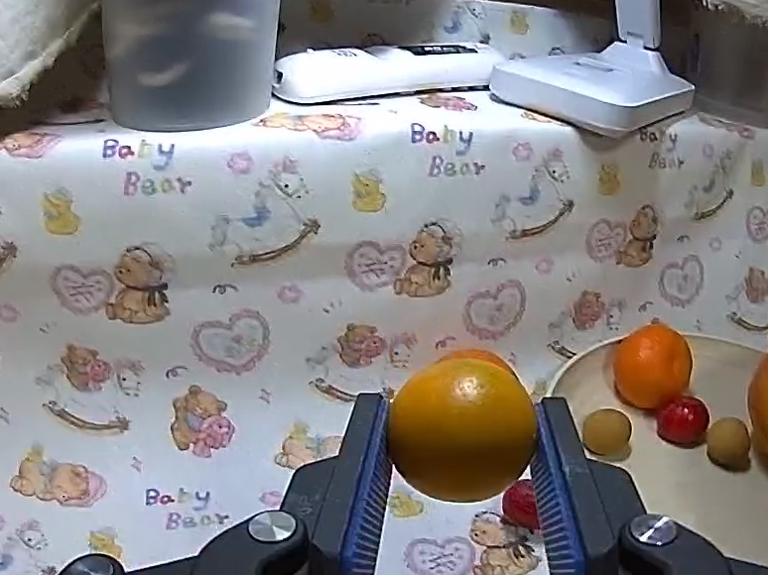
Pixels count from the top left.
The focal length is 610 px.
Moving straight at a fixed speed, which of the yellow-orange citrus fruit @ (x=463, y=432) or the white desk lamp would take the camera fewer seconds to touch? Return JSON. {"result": "the yellow-orange citrus fruit"}
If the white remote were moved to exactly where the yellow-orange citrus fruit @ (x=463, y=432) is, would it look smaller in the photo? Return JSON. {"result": "no"}
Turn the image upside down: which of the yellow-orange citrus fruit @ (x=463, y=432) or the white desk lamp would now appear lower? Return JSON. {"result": "the white desk lamp"}
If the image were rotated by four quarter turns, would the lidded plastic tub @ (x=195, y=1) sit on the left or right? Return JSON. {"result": "left"}
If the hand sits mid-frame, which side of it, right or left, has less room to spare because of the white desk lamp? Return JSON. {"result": "right"}
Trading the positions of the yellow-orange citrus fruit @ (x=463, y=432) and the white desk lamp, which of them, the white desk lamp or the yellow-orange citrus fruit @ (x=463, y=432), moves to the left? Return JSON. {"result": "the white desk lamp"}
